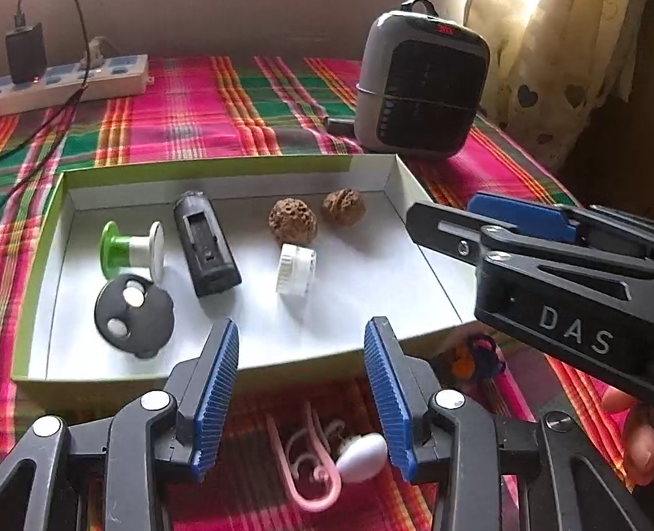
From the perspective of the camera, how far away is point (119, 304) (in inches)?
6.20

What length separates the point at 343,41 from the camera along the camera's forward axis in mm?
551

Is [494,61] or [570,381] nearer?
[570,381]

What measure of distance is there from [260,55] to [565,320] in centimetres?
53.3

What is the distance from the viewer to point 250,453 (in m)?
0.15

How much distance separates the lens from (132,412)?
7.1 cm

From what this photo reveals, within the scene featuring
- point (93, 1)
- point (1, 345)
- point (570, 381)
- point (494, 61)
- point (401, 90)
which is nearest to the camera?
point (1, 345)

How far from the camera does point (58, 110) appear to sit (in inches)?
11.11

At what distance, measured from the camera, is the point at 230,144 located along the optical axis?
298 mm

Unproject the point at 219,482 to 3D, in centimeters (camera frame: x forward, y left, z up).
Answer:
(13.9, 4.4, -9.5)

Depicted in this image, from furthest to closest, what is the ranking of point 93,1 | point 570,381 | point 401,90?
point 93,1, point 401,90, point 570,381

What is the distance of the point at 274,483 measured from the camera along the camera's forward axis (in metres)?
0.14

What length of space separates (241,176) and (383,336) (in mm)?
172

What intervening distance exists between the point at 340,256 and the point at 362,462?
13.1 cm

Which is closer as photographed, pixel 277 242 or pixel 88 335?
pixel 88 335

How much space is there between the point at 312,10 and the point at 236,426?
1.902ft

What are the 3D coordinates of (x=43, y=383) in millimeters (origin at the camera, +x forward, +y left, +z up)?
(113, 110, -50)

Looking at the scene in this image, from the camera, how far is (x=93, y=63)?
321 mm

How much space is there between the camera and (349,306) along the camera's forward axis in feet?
0.70

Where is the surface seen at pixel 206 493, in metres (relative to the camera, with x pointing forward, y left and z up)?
(0.134, 0.049, -0.099)

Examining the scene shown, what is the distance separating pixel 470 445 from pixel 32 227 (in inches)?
10.67

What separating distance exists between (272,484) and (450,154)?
0.31 m

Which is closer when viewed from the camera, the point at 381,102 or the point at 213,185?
the point at 213,185
